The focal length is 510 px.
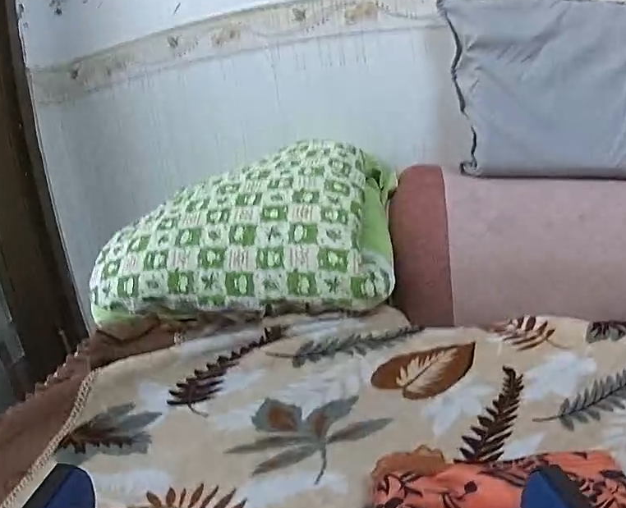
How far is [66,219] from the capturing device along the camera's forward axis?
1222 mm

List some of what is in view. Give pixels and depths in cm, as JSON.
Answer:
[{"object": "green checked pillow", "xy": [240, 234], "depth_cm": 77.8}, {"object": "leaf-patterned blanket", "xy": [224, 414], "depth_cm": 57.4}, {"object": "pink bolster", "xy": [586, 252], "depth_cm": 72.7}, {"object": "grey pillow", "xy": [595, 87], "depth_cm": 78.4}]

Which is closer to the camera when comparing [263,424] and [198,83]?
[263,424]

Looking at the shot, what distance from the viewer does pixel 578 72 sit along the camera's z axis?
789 millimetres

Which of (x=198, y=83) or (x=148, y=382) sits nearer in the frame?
(x=148, y=382)

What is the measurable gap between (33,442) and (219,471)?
0.869 ft

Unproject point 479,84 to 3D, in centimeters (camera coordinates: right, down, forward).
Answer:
(30.0, -31.5, 85.0)

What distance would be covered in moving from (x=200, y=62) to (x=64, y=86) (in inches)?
15.54

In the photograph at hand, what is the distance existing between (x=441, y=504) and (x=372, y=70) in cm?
86.6

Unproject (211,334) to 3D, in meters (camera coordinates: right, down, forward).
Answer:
(-0.146, 0.114, 0.708)

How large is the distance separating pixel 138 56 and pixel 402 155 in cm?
65.7

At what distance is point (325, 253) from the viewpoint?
73.6cm

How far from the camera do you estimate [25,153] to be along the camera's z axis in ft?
3.555

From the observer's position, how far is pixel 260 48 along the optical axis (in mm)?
1031

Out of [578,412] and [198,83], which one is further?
[198,83]

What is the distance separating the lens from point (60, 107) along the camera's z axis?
3.833 ft

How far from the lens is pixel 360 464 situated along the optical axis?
47.9 cm

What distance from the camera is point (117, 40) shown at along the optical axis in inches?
42.79
